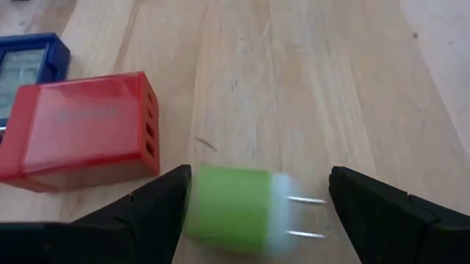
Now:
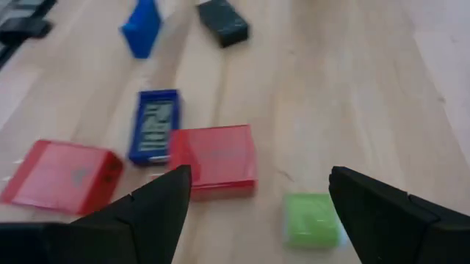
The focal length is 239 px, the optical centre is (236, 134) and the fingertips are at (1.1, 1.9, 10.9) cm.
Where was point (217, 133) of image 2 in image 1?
[90, 86]
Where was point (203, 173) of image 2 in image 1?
[54, 147]
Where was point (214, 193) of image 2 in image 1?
[78, 176]
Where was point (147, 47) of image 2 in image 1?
out of view
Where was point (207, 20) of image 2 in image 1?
out of view
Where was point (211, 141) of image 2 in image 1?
[79, 98]
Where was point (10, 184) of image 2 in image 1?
out of view
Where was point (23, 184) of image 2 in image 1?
out of view
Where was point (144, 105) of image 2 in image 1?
[5, 56]
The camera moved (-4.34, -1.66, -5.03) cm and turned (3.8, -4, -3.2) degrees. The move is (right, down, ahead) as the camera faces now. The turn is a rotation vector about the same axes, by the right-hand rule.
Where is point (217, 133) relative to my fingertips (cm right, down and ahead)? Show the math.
In image 1: (90, 86)
Lens distortion: small
With the camera's turn undone = (90, 86) rotated by (-3.8, 4, 3.2) degrees = (116, 97)
Shift in x = 116 - 217 = -101 px
Pixels from centre = 116 - 236 = -120 px
Depth = (focal length × move right - pixels from centre × move ahead) / shift = (239 × (-4.34) - (-120) × (-5.03)) / (-101) = (-1037.26 - 603.6) / (-101) = -1640.86 / (-101) = 16.2 cm
Right of the camera = (x - centre x) × depth / focal length = (217 - 236) × 16.2 / 239 = -1.3 cm
Down from the camera = (y - centre y) × depth / focal length = (133 - 134) × 16.2 / 239 = -0.1 cm
From the fingertips = (right, down, depth) - fingertips = (-1.3, -0.1, 16.2) - (1.1, 1.9, 10.9) = (-2.4, -2.0, 5.3) cm
If I closed now, would that point be between the fingertips? no
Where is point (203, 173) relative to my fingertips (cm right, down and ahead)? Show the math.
In image 1: (54, 147)
Lens distortion: small
With the camera's turn undone = (54, 147) rotated by (-3.8, 4, 3.2) degrees = (78, 153)
Shift in x = 78 - 203 = -125 px
Pixels from centre = 78 - 236 = -158 px
Depth = (focal length × move right - pixels from centre × move ahead) / shift = (239 × (-4.34) - (-158) × (-5.03)) / (-125) = (-1037.26 - 794.74) / (-125) = -1832 / (-125) = 14.7 cm
Right of the camera = (x - centre x) × depth / focal length = (203 - 236) × 14.7 / 239 = -2.0 cm
Down from the camera = (y - centre y) × depth / focal length = (173 - 134) × 14.7 / 239 = 2.4 cm
From the fingertips = (right, down, depth) - fingertips = (-2.0, 2.4, 14.7) - (1.1, 1.9, 10.9) = (-3.1, 0.5, 3.8) cm
If I closed now, would that point be between the fingertips? no
